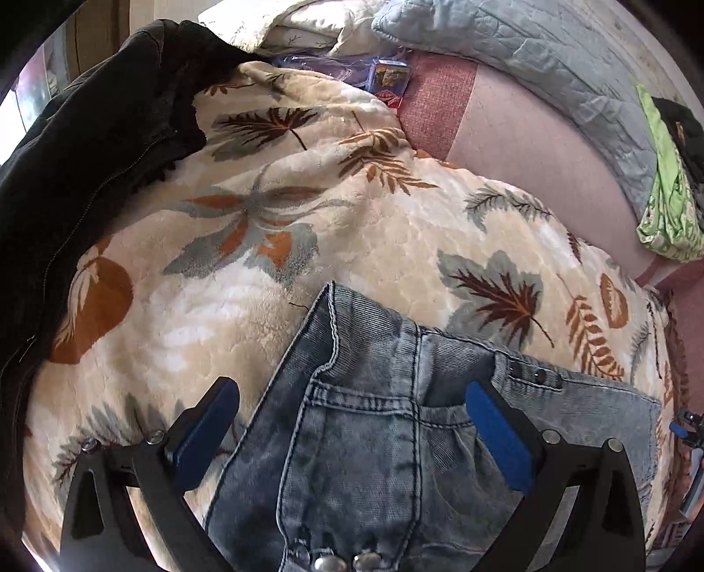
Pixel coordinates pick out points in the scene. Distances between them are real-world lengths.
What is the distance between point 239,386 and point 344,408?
0.202 feet

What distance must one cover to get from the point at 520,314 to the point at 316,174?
0.248m

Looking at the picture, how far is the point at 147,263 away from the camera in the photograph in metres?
0.159

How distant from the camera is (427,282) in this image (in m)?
0.227

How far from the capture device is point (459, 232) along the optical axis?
0.270 metres

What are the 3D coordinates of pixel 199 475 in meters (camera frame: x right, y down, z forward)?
(-0.050, 0.057, 0.065)

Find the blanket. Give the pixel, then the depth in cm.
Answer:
[273,273], 17.3 cm

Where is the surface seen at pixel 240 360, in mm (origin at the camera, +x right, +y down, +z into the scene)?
(-64, 34, 146)

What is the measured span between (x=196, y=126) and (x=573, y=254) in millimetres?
568

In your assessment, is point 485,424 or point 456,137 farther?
point 456,137

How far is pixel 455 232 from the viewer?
0.269 meters

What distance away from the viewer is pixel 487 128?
31.3 centimetres

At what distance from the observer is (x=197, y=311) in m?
0.155

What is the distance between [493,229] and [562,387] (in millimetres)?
200

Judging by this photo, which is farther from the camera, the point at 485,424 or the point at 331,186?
the point at 331,186

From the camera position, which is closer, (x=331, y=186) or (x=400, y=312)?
(x=400, y=312)

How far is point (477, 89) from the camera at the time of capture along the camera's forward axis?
27.8 cm

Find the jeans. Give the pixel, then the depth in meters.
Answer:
(374, 440), 0.135 meters

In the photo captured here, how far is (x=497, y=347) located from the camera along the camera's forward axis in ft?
0.654
